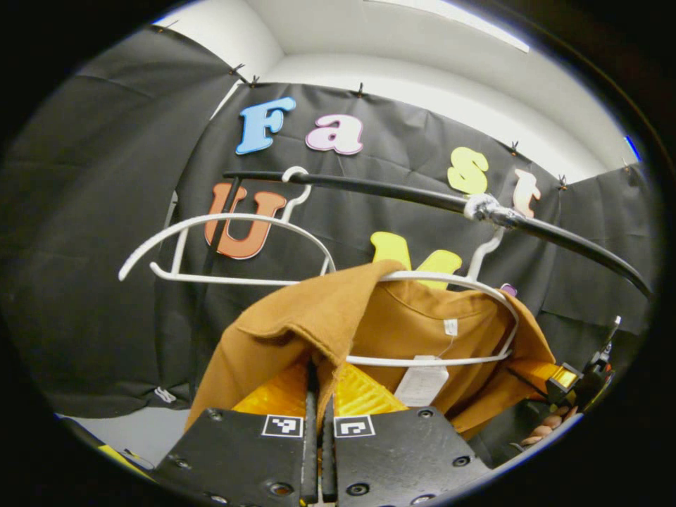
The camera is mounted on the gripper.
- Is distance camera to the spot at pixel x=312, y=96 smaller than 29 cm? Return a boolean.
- false
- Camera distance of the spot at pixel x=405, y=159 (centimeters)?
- around 68.3 cm
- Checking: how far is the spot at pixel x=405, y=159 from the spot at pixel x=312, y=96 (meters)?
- around 0.501 m
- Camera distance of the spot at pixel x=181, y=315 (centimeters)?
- around 71.6 cm
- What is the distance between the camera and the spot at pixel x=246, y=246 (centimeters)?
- around 67.5 cm
